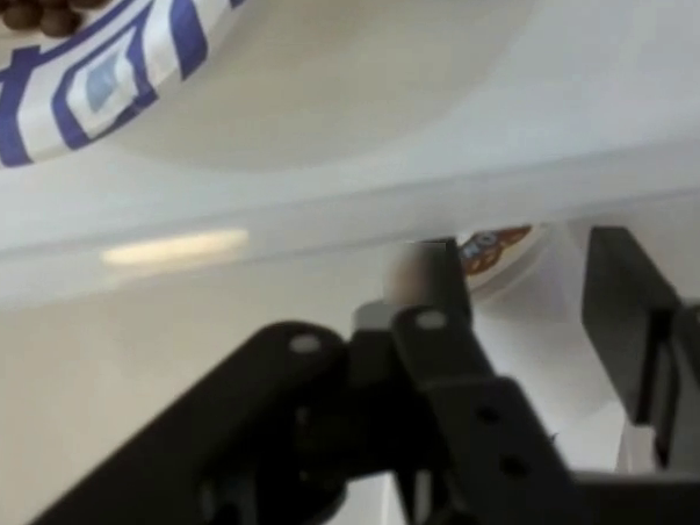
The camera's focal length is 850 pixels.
From the lens, point (131, 335) is about 24.6 cm away.
Looking at point (334, 354) and point (398, 137), the camera sits closer to point (334, 354).
The Euclidean distance from point (391, 20) to point (131, 335) measures 11.5 cm.
